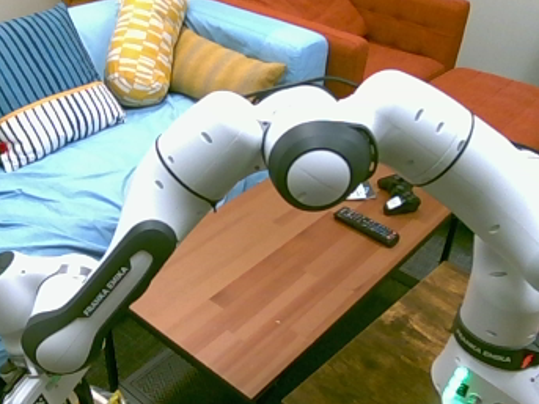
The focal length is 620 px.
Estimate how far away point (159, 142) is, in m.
0.77
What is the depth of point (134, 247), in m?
0.74
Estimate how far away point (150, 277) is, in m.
0.76
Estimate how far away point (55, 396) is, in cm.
93.7
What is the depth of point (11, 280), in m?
0.83
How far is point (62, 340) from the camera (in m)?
0.77
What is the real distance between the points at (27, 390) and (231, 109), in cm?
50.2
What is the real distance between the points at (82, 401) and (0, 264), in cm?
29.1
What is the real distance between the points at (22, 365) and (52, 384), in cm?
6.4
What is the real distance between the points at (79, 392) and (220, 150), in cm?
49.9
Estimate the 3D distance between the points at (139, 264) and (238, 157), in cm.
17.5
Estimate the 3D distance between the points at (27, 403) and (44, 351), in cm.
16.6
